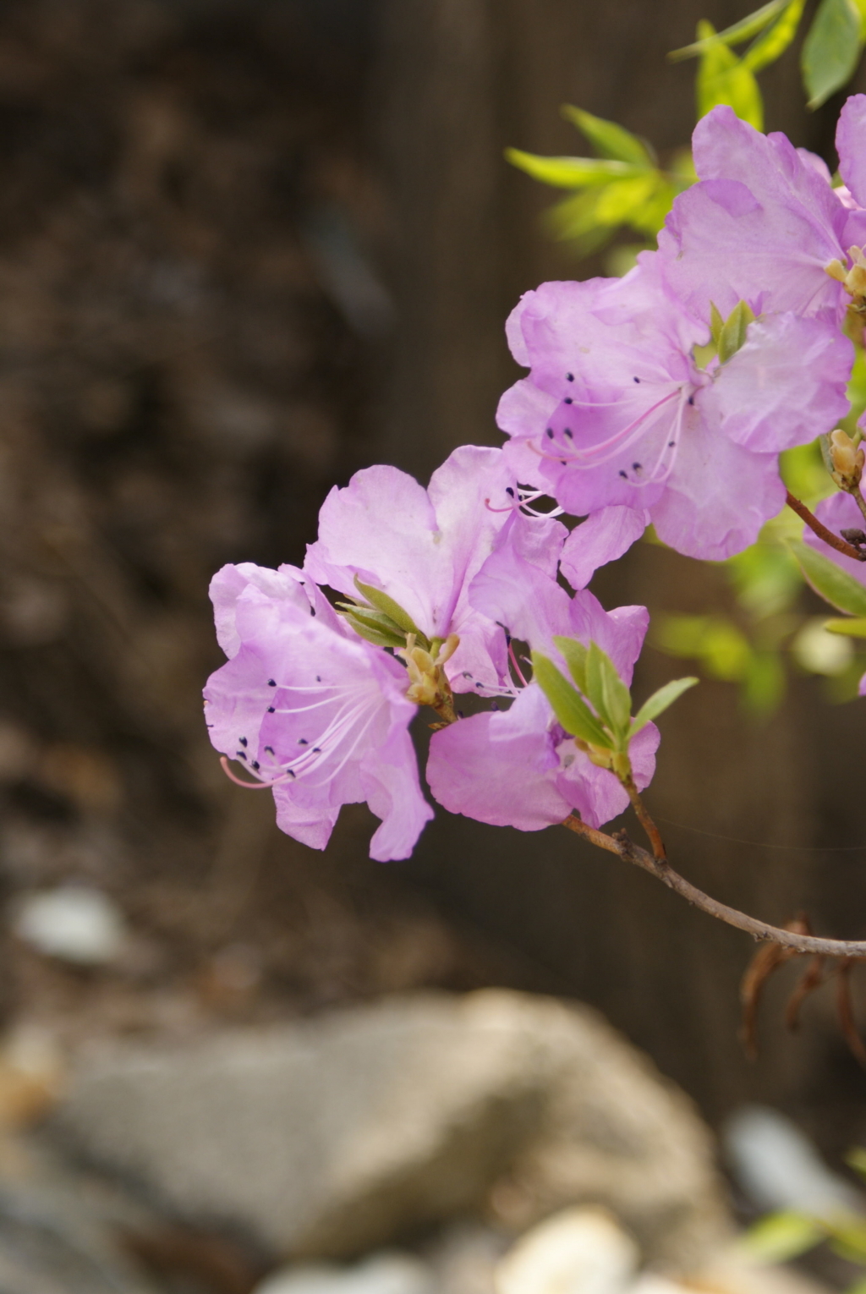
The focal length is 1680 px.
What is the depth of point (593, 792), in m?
0.285
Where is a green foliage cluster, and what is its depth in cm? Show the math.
Position in the image: (598, 702)
Endpoints: (534, 651), (637, 732)
Apparent size = sqrt((637 - 534)**2 + (732 - 651)**2) = 131 px
Physical size ~ 2.1 cm
Distance from the camera = focal length * physical size / apparent size = 1680 * 2.1 / 131 = 26.9 cm
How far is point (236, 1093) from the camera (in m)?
0.828
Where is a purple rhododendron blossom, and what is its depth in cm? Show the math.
Position in the image: (663, 412)
Endpoints: (507, 391), (826, 430)
Apparent size = sqrt((826 - 507)**2 + (430 - 391)**2) = 321 px
Physical size ~ 5.2 cm
Distance from the camera = focal length * physical size / apparent size = 1680 * 5.2 / 321 = 27.2 cm
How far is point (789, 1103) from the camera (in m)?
1.005
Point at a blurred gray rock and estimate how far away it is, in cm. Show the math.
Position in the image: (404, 1125)
Endpoints: (63, 1115), (704, 1135)
Apparent size = sqrt((704 - 63)**2 + (1135 - 1115)**2) = 641 px
Physical size ~ 31.5 cm
Distance from the camera = focal length * physical size / apparent size = 1680 * 31.5 / 641 = 82.6 cm
